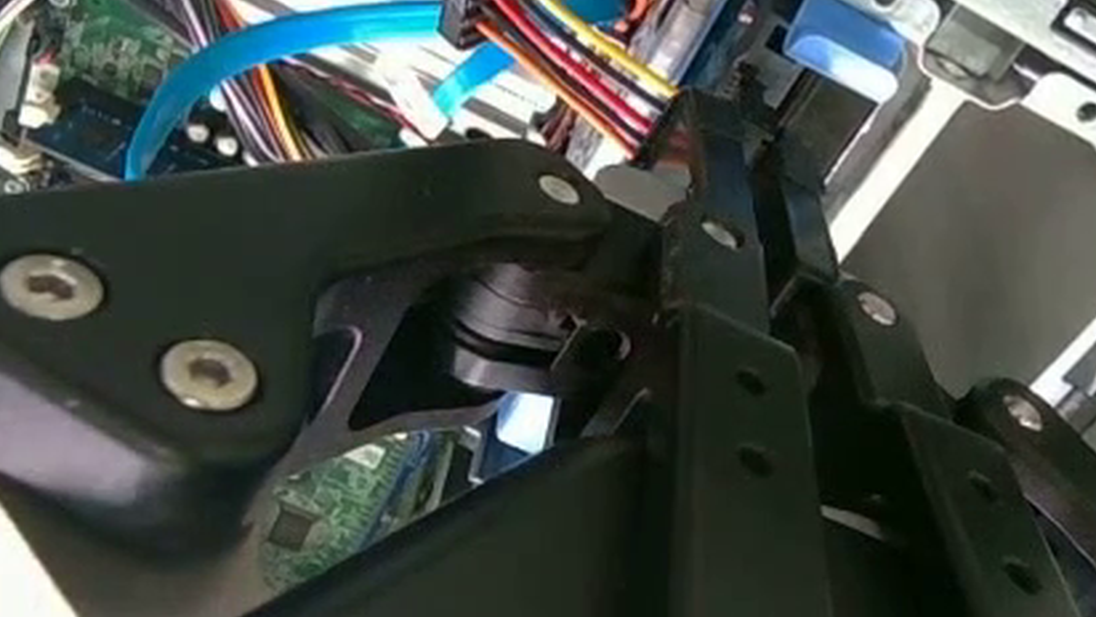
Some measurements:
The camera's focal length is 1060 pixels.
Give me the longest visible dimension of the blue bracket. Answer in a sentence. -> The actual length of the blue bracket is close to 1.7cm.
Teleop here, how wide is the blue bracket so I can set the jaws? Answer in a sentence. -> The real width of the blue bracket is roughly 1.0cm.
